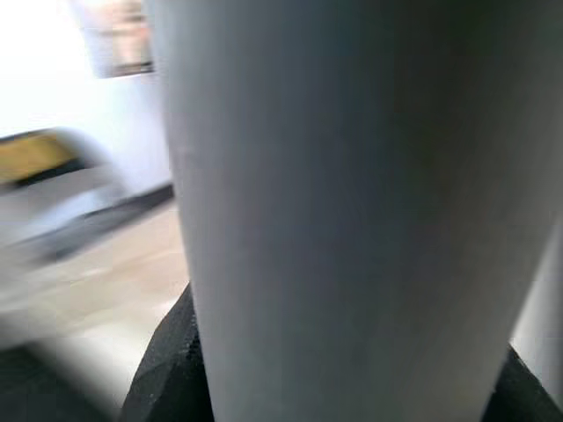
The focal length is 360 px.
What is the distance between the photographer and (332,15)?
0.038 m

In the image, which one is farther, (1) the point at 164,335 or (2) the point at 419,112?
(1) the point at 164,335

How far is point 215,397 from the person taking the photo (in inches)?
2.43

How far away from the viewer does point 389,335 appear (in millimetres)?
51

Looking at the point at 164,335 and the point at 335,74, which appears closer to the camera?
the point at 335,74

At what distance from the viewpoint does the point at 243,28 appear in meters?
0.040

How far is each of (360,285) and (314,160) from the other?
0.018m

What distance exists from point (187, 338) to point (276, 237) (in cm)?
3.0

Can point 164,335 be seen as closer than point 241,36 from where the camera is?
No

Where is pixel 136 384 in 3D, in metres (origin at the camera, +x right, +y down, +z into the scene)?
(-0.025, 0.030, 0.059)

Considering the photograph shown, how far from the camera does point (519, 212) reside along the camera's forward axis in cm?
4.7

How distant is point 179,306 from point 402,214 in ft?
0.166

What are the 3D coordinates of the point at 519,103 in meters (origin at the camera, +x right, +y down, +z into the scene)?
(0.027, -0.012, 0.040)

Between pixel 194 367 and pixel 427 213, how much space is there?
4.5 centimetres

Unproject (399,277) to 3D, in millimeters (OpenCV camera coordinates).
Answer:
(16, 9, 48)

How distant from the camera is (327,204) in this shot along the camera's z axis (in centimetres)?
4.5

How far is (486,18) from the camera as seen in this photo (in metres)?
0.036

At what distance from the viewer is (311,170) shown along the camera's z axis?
4.4 cm

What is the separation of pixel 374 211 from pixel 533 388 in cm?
4.9

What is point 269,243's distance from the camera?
49 millimetres

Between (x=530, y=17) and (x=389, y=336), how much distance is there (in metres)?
0.042
